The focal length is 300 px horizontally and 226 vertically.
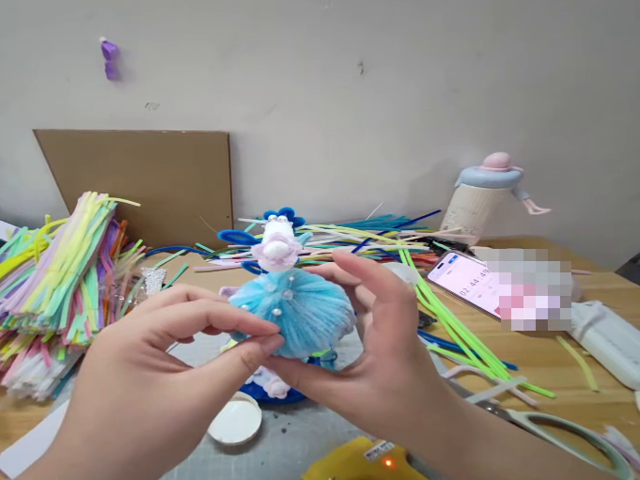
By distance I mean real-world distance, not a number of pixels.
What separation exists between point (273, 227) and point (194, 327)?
10.1 cm

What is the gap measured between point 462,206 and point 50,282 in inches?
25.47

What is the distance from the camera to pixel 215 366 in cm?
12.4

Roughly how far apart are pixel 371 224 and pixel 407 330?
47.7cm

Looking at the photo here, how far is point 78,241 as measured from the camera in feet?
1.206

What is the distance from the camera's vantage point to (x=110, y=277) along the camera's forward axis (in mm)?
388

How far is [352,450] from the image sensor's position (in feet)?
0.833

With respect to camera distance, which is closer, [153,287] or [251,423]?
[251,423]

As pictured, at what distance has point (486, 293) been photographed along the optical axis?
1.599 feet

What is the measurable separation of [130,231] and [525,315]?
659 mm

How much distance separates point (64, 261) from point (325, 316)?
380 mm

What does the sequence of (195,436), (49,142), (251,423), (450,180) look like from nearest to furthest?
1. (195,436)
2. (251,423)
3. (49,142)
4. (450,180)

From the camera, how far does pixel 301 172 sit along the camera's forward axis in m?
0.546

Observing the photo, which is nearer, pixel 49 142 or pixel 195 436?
pixel 195 436

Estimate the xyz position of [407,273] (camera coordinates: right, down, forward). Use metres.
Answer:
(0.130, 0.071, 0.494)

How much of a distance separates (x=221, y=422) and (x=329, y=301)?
23.7 cm

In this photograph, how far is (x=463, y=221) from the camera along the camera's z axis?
59.7 cm

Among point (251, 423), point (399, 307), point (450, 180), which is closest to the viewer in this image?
point (399, 307)

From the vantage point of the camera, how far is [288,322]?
161mm

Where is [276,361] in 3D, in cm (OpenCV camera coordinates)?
(-2.5, 9.3, 16.5)

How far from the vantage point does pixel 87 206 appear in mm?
421

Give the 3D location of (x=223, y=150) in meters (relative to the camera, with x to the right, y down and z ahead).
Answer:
(-0.156, -0.191, 0.470)

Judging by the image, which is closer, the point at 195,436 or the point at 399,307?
the point at 195,436
